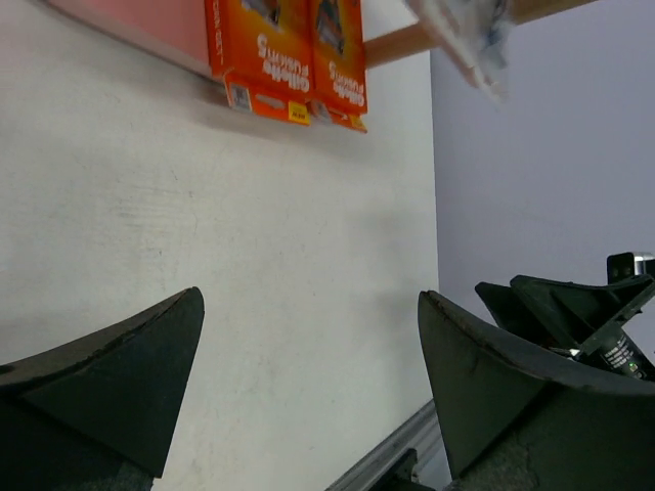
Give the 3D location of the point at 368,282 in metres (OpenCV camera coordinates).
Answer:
(0.059, 0.045, 0.551)

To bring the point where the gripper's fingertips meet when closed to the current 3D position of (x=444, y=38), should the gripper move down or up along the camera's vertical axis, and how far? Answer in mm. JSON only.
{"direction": "up", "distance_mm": 147}

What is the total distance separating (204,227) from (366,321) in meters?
0.288

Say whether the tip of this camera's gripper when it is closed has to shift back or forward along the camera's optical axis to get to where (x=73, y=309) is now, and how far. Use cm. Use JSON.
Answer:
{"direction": "forward", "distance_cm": 9.4}

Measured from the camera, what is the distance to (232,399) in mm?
345

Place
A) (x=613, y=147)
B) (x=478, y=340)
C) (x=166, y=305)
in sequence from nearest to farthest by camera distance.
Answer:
(x=478, y=340) < (x=166, y=305) < (x=613, y=147)

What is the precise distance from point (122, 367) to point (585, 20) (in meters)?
0.875

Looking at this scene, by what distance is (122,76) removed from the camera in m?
0.273

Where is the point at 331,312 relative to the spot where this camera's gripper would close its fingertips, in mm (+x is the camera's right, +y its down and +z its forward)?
(12, 56, 323)

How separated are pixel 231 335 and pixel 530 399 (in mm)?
305

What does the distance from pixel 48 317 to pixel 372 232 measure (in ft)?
1.333

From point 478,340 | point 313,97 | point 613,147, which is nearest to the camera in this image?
point 478,340

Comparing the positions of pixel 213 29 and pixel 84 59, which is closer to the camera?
pixel 84 59

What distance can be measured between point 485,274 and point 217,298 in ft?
1.979

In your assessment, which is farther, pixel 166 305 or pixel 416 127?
pixel 416 127

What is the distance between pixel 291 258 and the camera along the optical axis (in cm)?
41.7

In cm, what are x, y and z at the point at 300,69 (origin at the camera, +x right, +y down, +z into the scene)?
(-2.2, -15.8, 35.1)

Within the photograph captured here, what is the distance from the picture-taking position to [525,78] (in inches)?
28.98

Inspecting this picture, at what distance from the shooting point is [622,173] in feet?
2.147

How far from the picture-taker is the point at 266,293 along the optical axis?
384 millimetres

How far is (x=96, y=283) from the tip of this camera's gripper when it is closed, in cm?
17.7

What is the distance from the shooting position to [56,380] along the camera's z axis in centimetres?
7.0

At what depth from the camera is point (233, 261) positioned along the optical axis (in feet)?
1.156

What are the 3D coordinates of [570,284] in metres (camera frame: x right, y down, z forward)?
(0.229, 0.033, 0.373)

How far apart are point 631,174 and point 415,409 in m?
0.524

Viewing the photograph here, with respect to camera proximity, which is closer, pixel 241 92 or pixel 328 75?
pixel 241 92

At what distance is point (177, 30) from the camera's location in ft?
0.909
